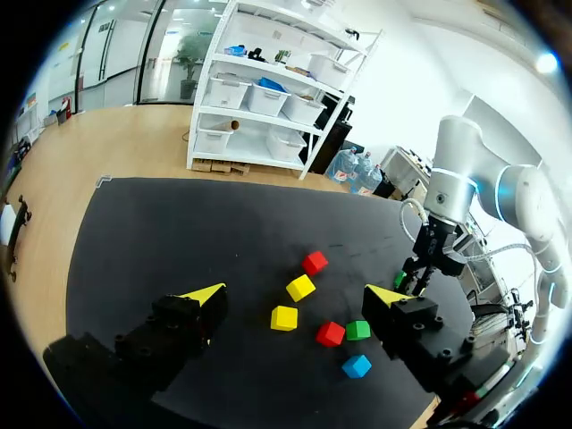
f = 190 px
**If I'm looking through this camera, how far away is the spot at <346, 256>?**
40.6 cm

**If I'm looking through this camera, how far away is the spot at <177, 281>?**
22.6 cm

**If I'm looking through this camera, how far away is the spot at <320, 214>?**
46.6 cm

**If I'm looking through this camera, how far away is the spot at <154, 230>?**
25.4 cm

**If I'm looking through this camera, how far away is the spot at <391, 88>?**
188.2 cm

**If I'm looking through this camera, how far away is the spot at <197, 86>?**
212.3 cm

